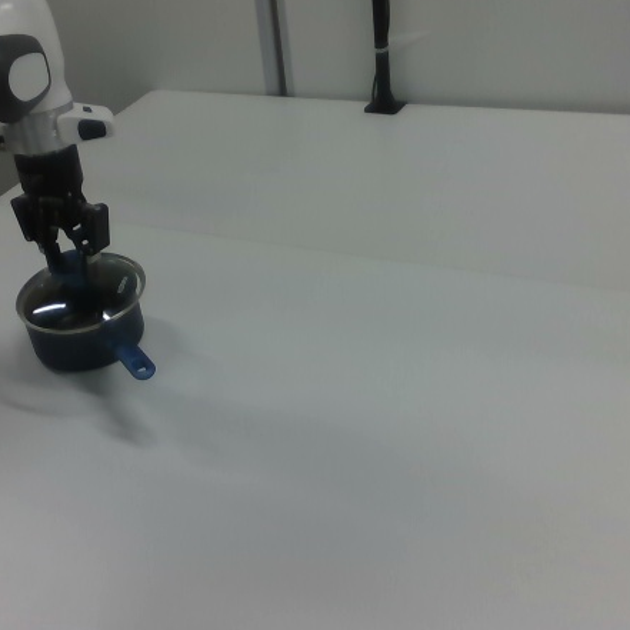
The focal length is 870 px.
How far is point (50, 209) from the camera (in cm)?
107.6
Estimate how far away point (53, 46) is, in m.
0.976
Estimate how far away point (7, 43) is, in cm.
89.8
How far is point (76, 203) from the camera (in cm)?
105.2
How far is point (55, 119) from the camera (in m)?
0.997
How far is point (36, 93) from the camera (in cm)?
92.8
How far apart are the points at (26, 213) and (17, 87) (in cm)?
24.3
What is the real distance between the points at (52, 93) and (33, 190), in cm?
12.1
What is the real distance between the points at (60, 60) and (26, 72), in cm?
9.1
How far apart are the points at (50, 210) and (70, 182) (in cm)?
5.7
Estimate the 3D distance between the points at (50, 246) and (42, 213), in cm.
6.2
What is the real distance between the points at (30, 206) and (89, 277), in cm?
11.8
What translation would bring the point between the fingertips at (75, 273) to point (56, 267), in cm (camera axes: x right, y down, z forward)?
-2.7, -0.8, 1.1
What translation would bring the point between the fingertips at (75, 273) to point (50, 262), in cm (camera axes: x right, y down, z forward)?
-3.2, -1.5, 0.0
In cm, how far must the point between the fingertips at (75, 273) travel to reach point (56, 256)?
3.5
